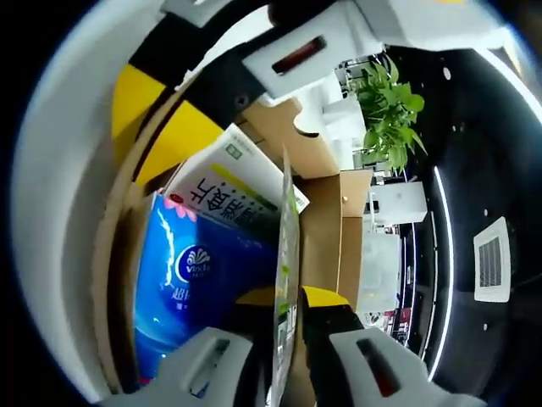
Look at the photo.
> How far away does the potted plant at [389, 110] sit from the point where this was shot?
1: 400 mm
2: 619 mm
1
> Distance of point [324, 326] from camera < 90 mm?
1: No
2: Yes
2
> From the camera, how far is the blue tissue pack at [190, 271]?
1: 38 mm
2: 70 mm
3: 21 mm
2
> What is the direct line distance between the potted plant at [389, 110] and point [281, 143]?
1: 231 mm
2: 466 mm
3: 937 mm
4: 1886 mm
2
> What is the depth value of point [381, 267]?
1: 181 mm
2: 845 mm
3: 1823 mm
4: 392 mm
2
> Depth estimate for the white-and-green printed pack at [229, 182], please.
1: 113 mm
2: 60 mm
1
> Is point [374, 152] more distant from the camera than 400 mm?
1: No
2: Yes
2
